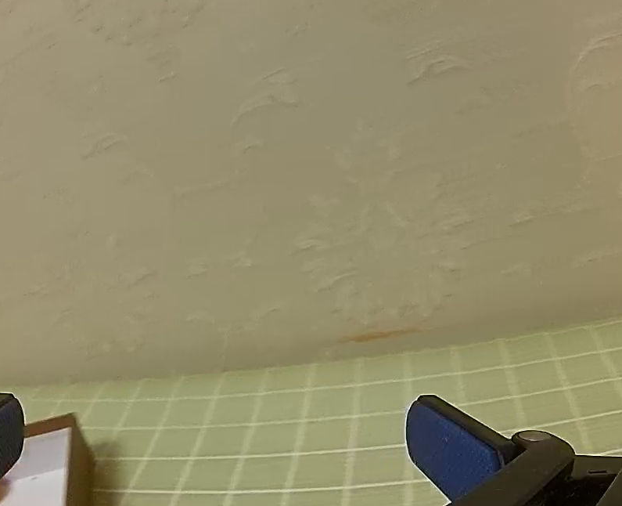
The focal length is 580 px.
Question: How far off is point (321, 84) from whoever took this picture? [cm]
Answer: That's 41.0 centimetres.

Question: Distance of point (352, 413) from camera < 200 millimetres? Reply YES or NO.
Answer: NO.

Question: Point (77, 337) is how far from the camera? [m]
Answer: Estimated at 0.518 metres.

